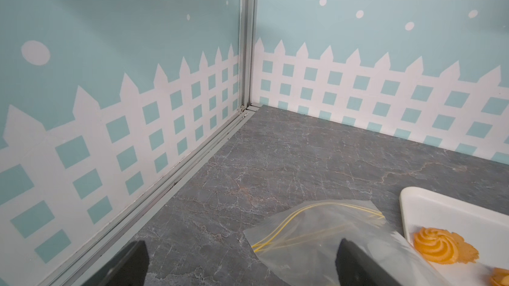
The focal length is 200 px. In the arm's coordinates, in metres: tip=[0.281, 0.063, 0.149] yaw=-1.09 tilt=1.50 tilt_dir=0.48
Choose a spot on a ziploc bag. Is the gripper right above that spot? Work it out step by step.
Ziploc bag: pixel (283, 245)
Where the gripper would land: below the picture
Offset right in the picture ≈ 0.058 m
Offset up in the picture ≈ 0.092 m
Picture right, in the arm's axes = (cos(yaw), sin(yaw)) = (cos(-1.09), sin(-1.09)) = (0.462, -0.887)
Picture up, in the arm's axes = (-sin(yaw), cos(yaw)) = (0.887, 0.462)
Move = offset right * picture right + offset up * picture up = 0.058 * (0.462, -0.887) + 0.092 * (0.887, 0.462) = (0.108, -0.009) m
Target = tip + move = (0.281, 0.063) + (0.108, -0.009) = (0.389, 0.054) m
Distance to move = sqrt(0.108^2 + (-0.009)^2) = 0.108 m
Lined up (within 0.02 m)? 0.108 >= 0.02, so no
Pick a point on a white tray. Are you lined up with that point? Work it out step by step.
White tray: pixel (469, 219)
Where the gripper would land: below the picture
Offset right in the picture ≈ 0.329 m
Offset up in the picture ≈ 0.134 m
Picture right, in the arm's axes = (cos(yaw), sin(yaw)) = (cos(-1.09), sin(-1.09)) = (0.462, -0.887)
Picture up, in the arm's axes = (-sin(yaw), cos(yaw)) = (0.887, 0.462)
Move = offset right * picture right + offset up * picture up = 0.329 * (0.462, -0.887) + 0.134 * (0.887, 0.462) = (0.271, -0.230) m
Target = tip + move = (0.281, 0.063) + (0.271, -0.230) = (0.552, -0.167) m
Distance to move = sqrt(0.271^2 + (-0.230)^2) = 0.355 m
Lined up (within 0.02 m)? 0.355 >= 0.02, so no
